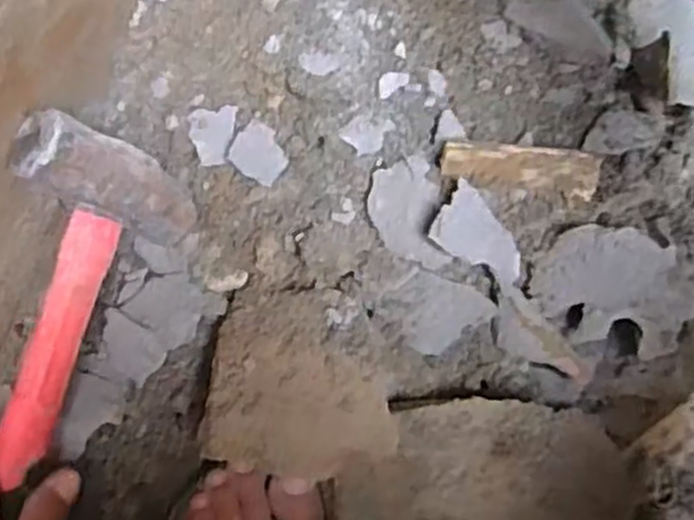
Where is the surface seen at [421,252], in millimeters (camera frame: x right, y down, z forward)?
(44, -5, 494)

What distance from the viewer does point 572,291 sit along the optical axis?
0.506 m

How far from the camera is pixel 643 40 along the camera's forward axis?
0.507m

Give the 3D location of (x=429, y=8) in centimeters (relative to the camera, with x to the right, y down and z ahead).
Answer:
(5.3, -16.3, 52.9)

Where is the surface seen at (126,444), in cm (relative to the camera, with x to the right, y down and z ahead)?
(-13.1, 11.0, 49.2)

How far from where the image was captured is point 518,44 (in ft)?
1.729

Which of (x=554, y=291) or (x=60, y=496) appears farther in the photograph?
(x=554, y=291)

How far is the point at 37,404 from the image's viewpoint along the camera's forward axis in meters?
0.434

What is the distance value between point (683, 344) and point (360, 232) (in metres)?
0.204

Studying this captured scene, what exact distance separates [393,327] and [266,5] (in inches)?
8.28

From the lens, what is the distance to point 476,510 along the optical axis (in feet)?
1.652

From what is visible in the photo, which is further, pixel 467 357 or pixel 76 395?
pixel 467 357

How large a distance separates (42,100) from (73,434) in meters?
0.194

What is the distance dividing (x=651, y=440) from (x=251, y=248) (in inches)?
11.80

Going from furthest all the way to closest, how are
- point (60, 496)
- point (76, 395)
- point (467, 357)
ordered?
1. point (467, 357)
2. point (76, 395)
3. point (60, 496)

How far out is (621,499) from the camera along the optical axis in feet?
1.758

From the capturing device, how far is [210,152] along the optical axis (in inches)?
19.41

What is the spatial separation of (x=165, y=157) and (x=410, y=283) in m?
0.171

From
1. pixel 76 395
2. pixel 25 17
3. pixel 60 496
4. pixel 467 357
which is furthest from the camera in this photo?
pixel 467 357

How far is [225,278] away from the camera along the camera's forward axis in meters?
0.510

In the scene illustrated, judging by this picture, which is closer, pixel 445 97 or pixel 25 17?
pixel 25 17

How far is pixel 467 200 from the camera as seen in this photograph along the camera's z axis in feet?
1.628

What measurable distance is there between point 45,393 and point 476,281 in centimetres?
26.0
